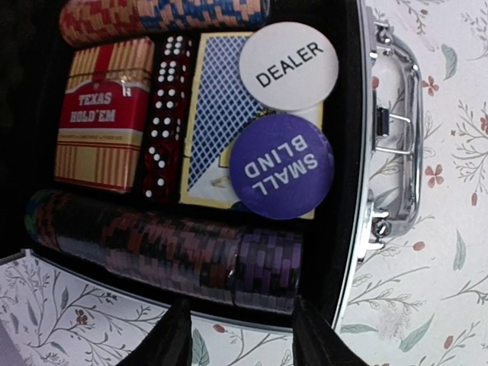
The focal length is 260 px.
Give the purple chip's location relative to the fingertip point as (x, y, z) in centimetres; axes follow the camera with x right, y down, z forward. Answer: 1.7, -6.2, 1.7
What is the position of the white DEALER disc in centimetres, measured from the camera along the axes x right, y down, z forward? Answer: 2.2, -5.3, 11.0
